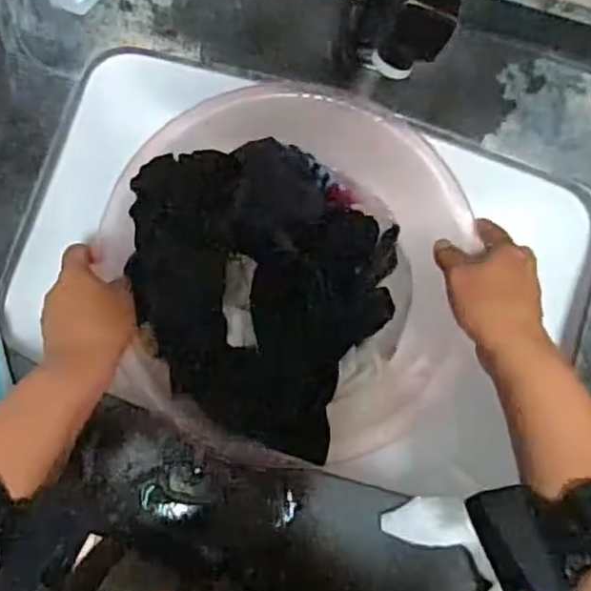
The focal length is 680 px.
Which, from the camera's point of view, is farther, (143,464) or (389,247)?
(389,247)

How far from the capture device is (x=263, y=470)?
1.808 feet

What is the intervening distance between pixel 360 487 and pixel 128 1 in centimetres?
46.4

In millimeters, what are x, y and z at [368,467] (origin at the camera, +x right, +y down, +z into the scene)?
(60, 150, 612)

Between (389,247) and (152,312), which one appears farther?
(389,247)

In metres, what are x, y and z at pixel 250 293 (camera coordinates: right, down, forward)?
(-0.041, -0.002, 0.573)

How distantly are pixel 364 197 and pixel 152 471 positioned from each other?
12.50 inches

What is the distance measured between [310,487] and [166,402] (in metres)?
0.134

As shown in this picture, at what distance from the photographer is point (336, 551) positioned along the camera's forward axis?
1.805ft

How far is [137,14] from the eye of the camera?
59.1 cm

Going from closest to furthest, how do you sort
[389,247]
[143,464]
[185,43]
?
[143,464] < [185,43] < [389,247]

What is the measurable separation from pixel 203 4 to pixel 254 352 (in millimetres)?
311

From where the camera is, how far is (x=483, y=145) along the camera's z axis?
617mm

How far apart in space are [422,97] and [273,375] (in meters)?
0.276

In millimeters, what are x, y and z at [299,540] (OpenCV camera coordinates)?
(0, 193, 547)

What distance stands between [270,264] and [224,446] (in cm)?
15.7

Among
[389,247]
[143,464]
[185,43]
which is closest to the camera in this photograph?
[143,464]

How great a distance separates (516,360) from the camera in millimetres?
454

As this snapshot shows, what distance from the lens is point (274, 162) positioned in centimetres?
63.0

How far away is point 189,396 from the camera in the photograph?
0.557 meters

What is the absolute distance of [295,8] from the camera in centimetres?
58.6

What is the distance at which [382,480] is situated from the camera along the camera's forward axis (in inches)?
24.00
